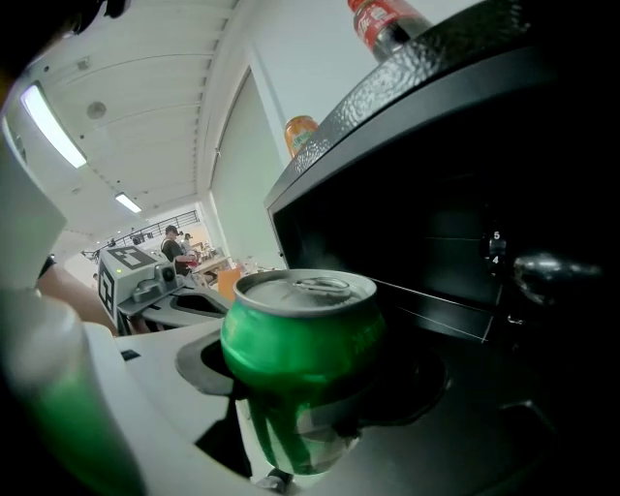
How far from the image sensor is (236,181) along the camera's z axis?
1.64 m

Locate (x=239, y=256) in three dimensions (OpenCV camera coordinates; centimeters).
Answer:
(-140.7, 16.6, 276.5)

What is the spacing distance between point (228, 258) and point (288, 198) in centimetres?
372.0

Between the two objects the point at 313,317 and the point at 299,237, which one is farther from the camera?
the point at 299,237

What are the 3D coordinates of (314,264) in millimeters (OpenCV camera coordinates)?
(9, 35, 296)

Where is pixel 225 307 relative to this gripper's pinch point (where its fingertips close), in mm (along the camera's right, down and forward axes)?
(-86, 13, 35)

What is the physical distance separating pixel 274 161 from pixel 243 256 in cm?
200.8

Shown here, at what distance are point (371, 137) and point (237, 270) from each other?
2.30 meters

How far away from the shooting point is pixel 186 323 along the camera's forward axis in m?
0.10

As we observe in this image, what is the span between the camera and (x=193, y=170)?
252.7cm

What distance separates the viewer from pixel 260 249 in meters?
1.81

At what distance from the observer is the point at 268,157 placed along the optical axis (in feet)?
3.35

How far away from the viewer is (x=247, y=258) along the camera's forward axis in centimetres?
243.2

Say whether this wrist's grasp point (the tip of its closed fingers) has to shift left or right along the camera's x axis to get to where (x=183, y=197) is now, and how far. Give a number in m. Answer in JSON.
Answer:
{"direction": "left", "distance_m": 3.494}

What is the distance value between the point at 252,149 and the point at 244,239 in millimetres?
1351

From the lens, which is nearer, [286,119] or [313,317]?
[313,317]

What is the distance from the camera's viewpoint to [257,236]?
1714 millimetres

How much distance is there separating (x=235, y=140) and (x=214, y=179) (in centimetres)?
163.8

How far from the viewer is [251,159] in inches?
47.64

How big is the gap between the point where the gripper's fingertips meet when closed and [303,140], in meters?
0.25

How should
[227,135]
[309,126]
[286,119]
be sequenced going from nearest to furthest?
[309,126] → [286,119] → [227,135]

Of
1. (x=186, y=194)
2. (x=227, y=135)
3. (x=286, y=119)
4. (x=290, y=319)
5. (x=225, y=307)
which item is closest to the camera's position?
(x=290, y=319)

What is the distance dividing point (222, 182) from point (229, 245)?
150.7 cm

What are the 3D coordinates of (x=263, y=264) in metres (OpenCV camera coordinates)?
(-0.654, 0.237, 1.975)

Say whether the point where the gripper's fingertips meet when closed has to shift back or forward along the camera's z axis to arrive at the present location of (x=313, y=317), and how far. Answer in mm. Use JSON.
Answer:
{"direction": "back", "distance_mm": 45}

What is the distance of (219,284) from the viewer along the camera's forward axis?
1925 mm

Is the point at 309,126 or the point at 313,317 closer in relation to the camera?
the point at 313,317
